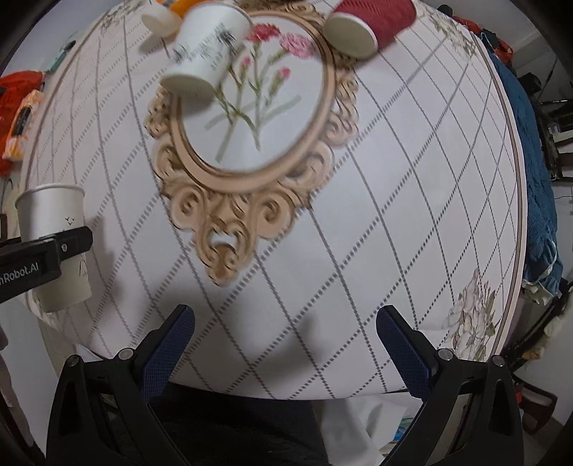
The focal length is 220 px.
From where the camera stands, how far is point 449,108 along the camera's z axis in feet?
0.582

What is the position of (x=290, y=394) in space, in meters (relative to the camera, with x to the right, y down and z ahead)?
(0.005, 0.161, 0.193)

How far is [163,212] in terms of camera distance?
178 millimetres

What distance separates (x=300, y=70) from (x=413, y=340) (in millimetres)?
236

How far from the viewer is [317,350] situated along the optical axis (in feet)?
0.625

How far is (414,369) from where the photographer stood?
0.064 meters

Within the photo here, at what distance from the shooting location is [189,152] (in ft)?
0.576

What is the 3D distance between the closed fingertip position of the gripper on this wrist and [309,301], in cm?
6.3

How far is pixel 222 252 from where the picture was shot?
0.597 feet

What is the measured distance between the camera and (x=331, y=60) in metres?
0.171

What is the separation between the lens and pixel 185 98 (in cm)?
17.0

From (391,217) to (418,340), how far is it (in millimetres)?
135

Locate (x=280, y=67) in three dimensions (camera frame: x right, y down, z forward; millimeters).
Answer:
(-6, -175, 171)

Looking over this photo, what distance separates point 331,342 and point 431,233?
14.6 cm

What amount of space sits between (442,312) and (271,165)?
23.8 centimetres

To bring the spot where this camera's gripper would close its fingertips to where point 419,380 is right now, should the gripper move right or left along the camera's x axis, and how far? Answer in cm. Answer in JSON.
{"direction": "right", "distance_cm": 4.9}

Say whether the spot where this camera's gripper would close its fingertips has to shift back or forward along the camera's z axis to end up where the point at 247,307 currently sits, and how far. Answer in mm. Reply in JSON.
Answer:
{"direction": "forward", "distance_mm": 57}

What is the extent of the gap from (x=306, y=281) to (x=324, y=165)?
0.331 ft

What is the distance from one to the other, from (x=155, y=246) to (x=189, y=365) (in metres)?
0.127

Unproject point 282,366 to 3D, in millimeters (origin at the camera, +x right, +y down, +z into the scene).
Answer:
(-4, 122, 191)

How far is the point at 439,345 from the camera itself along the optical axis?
0.196 metres

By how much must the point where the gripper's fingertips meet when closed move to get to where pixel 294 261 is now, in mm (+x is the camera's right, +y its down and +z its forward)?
(6, -21, 55)
